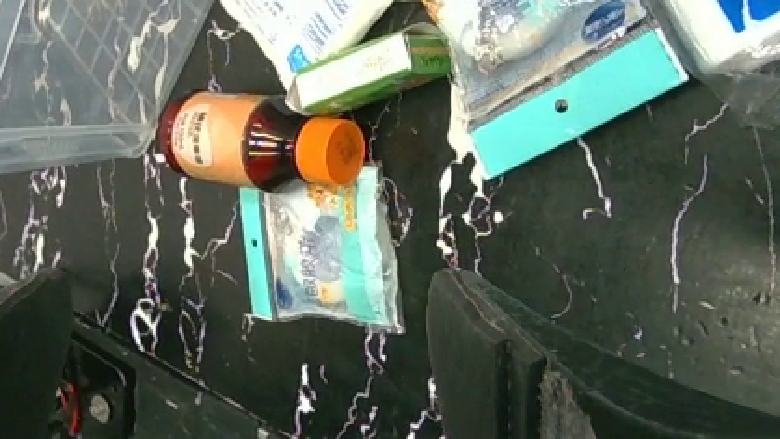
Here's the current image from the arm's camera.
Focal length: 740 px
If you stood opposite the camera facing the lens, which side is the bottle at (255, 144) on, left or right?
(A) left (B) right
B
Which side of the frame, right or left, is free of the bottle at (255, 144)?
(A) right (B) left
A
